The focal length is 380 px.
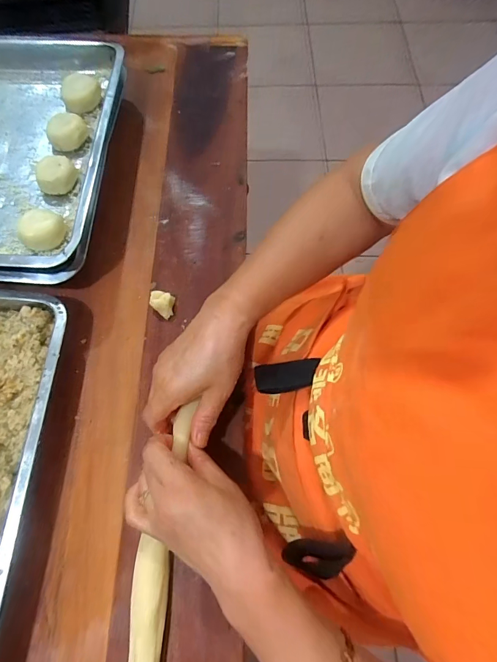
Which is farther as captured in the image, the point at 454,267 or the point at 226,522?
the point at 226,522

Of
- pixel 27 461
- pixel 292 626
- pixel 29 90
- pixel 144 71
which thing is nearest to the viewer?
pixel 292 626

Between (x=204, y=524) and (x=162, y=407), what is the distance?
0.337ft

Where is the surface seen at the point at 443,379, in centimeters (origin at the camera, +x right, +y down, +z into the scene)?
(8.4, 2.0, 19.1)

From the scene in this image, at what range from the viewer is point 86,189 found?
40.5 cm

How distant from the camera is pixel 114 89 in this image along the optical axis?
48.6cm

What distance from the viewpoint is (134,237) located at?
48.1 centimetres

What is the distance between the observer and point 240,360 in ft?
1.148

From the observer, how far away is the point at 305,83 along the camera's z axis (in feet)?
5.704

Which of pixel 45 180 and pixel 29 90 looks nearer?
pixel 45 180

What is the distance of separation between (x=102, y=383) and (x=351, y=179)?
1.096 feet

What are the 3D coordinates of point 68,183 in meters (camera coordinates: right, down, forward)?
(-0.238, -0.195, 0.448)

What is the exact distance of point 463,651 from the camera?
7.42 inches

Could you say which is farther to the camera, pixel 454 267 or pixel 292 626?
pixel 292 626

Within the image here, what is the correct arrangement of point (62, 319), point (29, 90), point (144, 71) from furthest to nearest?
1. point (144, 71)
2. point (29, 90)
3. point (62, 319)

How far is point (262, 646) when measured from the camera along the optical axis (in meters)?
0.283

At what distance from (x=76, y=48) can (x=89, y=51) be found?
0.068ft

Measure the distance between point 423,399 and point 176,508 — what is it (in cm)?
20.7

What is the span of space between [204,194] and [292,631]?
1.560ft

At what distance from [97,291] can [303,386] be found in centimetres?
27.3

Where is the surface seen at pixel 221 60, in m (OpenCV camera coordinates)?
(-0.052, -0.458, 0.609)

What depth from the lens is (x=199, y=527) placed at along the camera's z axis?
30.0 cm

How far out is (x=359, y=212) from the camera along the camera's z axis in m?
0.372
